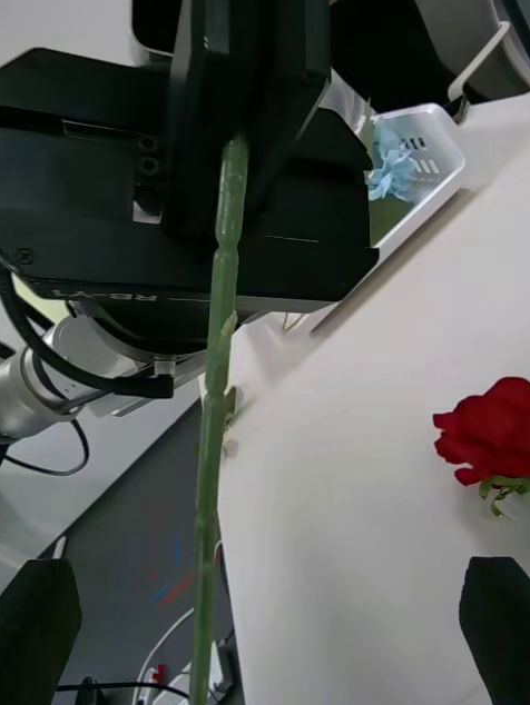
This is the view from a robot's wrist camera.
Question: Okay, the spot at (376, 475) versus the spot at (259, 268): which one's closer to the camera?
Answer: spot at (259, 268)

Question: Okay, the spot at (92, 439) versus the spot at (229, 59): which one's closer to the camera?
Answer: spot at (229, 59)

Question: Okay, the spot at (433, 249) versus the spot at (332, 549): which one's closer to the camera?
Answer: spot at (332, 549)

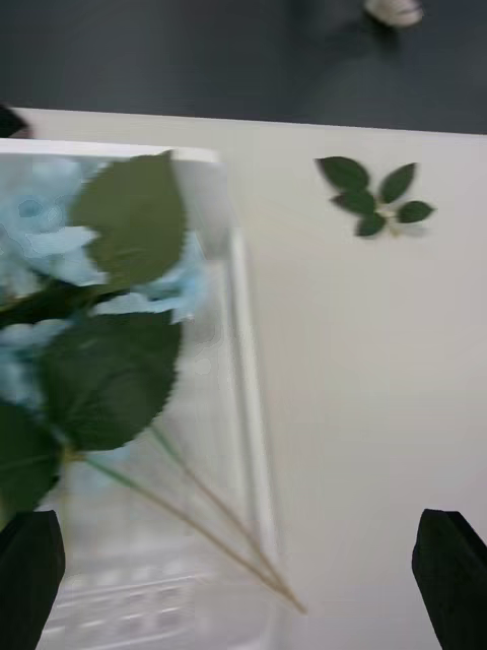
Question: Okay, the spot at (262, 567) versus the spot at (367, 238): which one's closer to the camera?
Answer: spot at (262, 567)

Question: Okay, the spot at (454, 284) versus the blue flowers at pixel (112, 264): which one's closer to the camera?
Answer: blue flowers at pixel (112, 264)

Question: Okay, the spot at (406, 201) versus the spot at (237, 360): which one's closer to the camera?
Answer: spot at (237, 360)

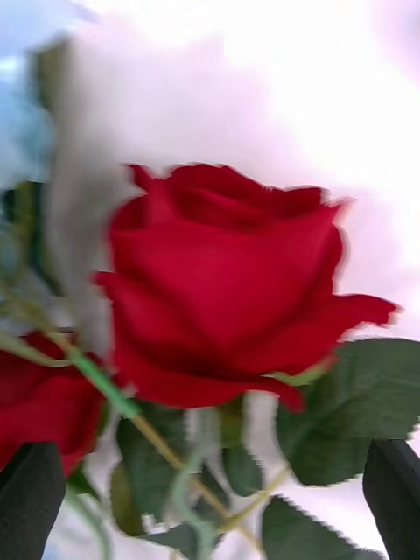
Question: Okay, the spot at (203, 161) versus the spot at (355, 75): which one's closer to the camera?
Answer: spot at (355, 75)

Question: Okay, the spot at (115, 110) versus the spot at (380, 24): which one's closer to the camera?
Answer: spot at (380, 24)

